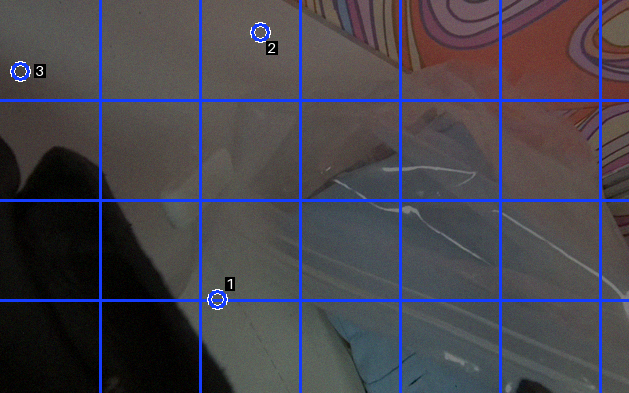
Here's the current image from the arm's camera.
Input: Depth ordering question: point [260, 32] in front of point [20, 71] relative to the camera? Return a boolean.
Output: false
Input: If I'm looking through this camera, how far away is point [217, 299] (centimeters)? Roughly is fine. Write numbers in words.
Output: twenty-eight centimetres
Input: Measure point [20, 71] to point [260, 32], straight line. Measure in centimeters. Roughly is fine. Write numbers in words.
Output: twenty-one centimetres
